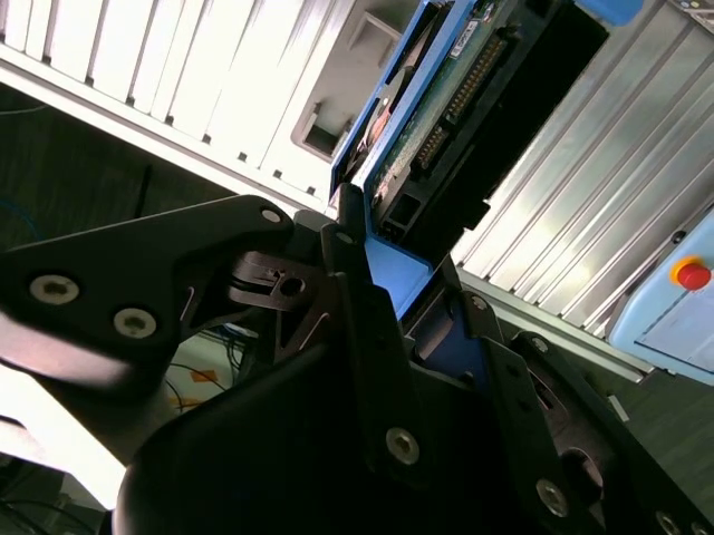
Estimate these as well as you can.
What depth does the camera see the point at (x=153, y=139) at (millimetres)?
The distance between the lens and the point at (x=153, y=139) is 455 mm.
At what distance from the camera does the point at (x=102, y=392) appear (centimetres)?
The camera sees the point at (x=102, y=392) at a depth of 6.7 cm.
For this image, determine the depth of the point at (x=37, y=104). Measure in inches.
In this image, the depth of the point at (x=37, y=104) is roughly 48.1 in.
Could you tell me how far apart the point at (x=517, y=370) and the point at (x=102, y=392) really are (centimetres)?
As the crow flies, the point at (x=517, y=370) to the point at (x=102, y=392) is 8.1 cm.
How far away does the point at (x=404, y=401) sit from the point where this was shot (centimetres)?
Relative to the camera, the point at (x=404, y=401) sits at a depth of 7.5 cm.
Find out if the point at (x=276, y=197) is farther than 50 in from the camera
nope
